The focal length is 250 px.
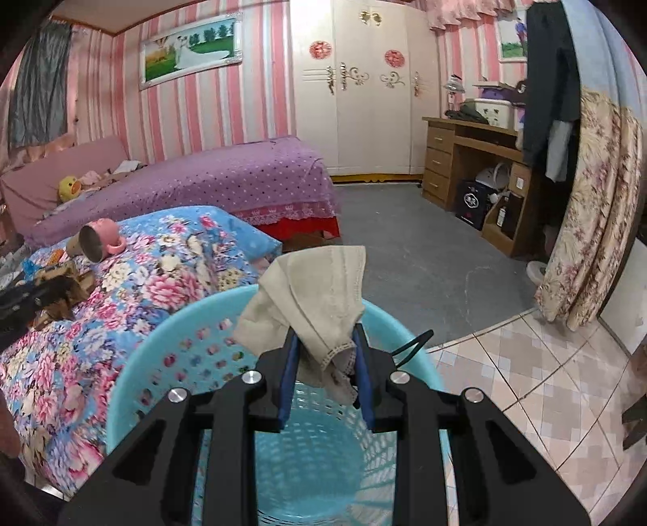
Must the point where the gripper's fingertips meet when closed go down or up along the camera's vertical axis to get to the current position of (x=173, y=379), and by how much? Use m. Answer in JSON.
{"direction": "down", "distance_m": 0.074}

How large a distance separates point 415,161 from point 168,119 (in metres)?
2.92

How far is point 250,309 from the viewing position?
0.14 metres

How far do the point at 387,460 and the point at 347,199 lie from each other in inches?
78.86

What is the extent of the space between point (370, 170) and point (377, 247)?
55.85 inches

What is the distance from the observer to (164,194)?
0.91 meters

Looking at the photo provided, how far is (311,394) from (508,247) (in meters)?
1.45

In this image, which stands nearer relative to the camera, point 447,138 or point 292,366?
point 292,366

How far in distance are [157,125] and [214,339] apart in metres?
3.23

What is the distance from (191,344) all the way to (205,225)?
0.27 m

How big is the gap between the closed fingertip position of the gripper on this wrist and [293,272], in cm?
3.8

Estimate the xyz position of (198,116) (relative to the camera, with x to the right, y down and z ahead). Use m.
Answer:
(-1.464, -1.738, 2.258)

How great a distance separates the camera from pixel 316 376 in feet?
0.38

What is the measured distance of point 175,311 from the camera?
0.25 meters

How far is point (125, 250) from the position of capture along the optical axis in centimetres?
34.1

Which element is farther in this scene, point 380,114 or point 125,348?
point 380,114

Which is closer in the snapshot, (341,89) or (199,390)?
(199,390)

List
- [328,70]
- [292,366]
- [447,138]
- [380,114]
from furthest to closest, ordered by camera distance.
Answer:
[380,114] → [328,70] → [447,138] → [292,366]

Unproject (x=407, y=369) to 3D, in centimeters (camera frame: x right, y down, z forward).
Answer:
(6.0, 7.5, 16.3)

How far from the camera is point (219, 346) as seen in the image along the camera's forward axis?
0.24 meters

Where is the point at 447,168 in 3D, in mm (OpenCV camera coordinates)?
(946, -752, 1651)

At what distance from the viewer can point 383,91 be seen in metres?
1.98

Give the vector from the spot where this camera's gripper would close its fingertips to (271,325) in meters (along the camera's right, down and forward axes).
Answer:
(-0.030, -0.004, 0.005)

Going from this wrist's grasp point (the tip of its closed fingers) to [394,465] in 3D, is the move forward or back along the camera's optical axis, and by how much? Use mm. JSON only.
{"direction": "forward", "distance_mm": 21}

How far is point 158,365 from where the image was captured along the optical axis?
17.6cm

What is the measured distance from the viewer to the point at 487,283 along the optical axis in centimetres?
101.1

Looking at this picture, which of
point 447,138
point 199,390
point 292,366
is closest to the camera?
point 292,366
